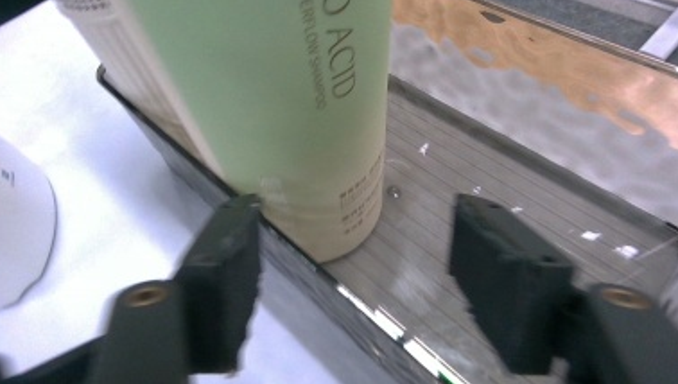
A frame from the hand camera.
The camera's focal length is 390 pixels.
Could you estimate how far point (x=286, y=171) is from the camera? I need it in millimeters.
About 126 millimeters.
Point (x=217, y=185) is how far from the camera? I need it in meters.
About 0.143 meters.
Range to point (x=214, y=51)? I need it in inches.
About 3.5 inches.
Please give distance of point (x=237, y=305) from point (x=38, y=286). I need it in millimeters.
About 206 millimeters.
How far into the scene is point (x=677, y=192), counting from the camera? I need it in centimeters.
About 18.8 centimeters.
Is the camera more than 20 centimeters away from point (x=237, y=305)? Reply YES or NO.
NO.
